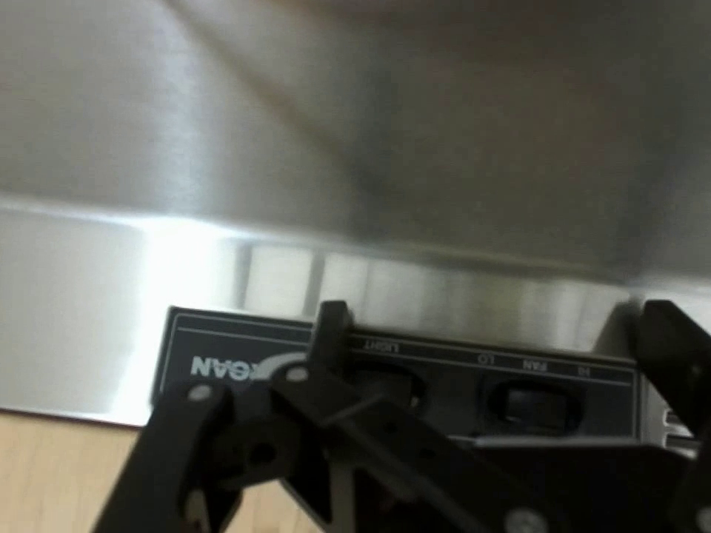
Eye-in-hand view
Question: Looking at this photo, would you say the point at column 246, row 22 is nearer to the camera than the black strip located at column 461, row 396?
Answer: yes

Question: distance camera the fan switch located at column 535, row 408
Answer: 152 millimeters

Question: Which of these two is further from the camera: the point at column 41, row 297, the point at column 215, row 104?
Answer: the point at column 41, row 297

